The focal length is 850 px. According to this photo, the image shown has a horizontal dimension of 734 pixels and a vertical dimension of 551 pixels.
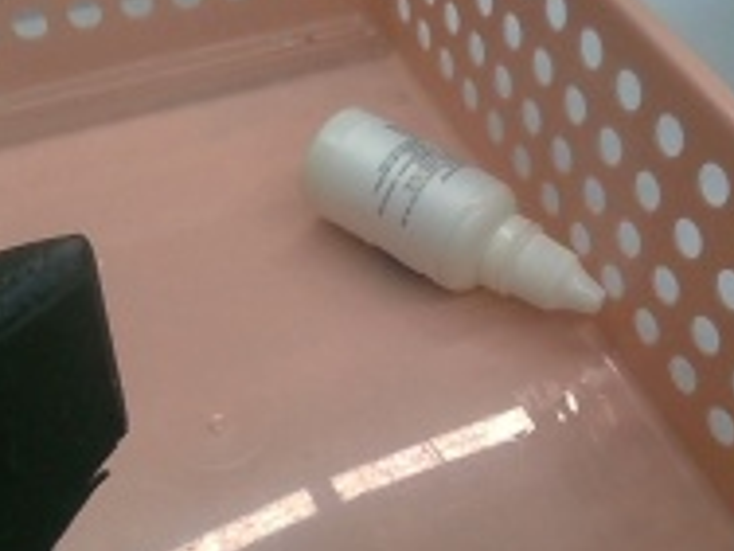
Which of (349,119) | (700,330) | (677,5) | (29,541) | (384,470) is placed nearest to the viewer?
(29,541)

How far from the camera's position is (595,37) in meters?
0.18

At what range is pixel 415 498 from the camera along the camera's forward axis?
192mm

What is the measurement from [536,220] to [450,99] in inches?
2.01

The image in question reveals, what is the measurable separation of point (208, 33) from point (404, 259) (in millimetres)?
112

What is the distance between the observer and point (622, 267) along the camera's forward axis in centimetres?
19.6

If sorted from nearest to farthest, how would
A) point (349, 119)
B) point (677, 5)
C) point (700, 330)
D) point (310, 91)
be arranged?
point (700, 330)
point (349, 119)
point (310, 91)
point (677, 5)

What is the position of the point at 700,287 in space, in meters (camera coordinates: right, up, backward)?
(0.070, -0.002, -0.170)

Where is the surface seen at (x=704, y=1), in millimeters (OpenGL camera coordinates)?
(127, 103, -308)

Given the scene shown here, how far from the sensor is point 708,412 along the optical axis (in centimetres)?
17.9

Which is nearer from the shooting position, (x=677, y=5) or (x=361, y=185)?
(x=361, y=185)

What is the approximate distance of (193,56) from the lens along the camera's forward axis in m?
0.28

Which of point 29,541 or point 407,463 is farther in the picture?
point 407,463

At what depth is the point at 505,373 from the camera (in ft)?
0.69

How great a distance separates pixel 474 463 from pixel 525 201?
76 mm

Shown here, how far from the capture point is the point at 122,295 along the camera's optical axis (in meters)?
0.23

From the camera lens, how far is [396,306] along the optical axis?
0.22m

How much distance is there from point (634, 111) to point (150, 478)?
0.13 m

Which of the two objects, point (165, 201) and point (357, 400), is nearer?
point (357, 400)

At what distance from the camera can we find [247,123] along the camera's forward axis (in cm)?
26.8

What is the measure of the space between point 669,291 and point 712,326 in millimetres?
15

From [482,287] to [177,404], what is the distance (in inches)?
3.22

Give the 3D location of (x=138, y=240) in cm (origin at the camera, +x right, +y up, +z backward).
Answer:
(-6.0, 0.9, -24.1)
